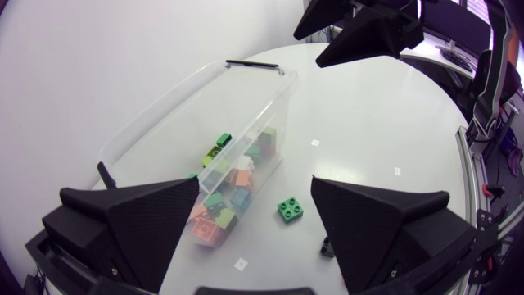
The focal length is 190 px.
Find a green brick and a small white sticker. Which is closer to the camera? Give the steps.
Green brick: at (290, 208), depth ≈ 27.3 cm
Small white sticker: at (241, 265), depth ≈ 23.2 cm
Compare the depths: 23.2 < 27.3
Answer: small white sticker
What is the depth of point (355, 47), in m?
0.135
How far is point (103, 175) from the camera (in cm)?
16.0
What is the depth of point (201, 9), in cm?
53.7
